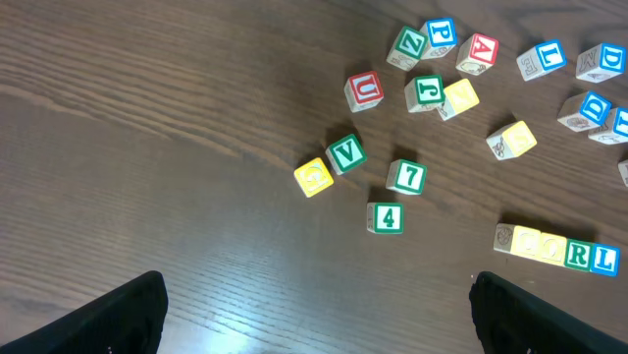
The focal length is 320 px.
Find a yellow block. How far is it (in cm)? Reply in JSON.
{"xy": [312, 176], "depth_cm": 31.6}
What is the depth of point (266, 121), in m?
0.35
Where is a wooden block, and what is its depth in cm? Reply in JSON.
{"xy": [544, 58], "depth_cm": 34.6}
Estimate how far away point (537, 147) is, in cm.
37.0
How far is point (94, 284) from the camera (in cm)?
32.0
